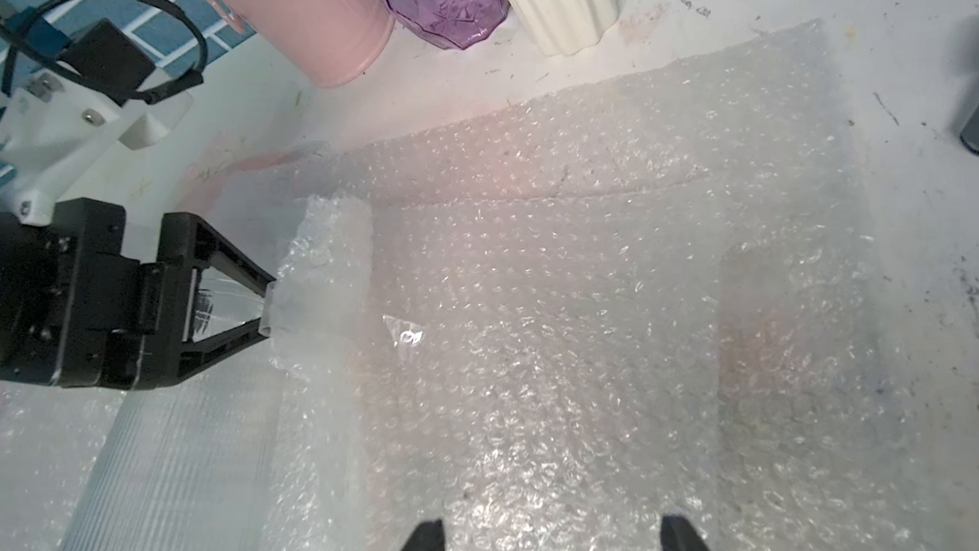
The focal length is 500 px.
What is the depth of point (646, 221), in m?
0.246
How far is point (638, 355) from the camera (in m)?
0.224
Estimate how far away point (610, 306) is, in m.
0.237
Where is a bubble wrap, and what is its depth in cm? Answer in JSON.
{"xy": [618, 240], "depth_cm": 24.9}
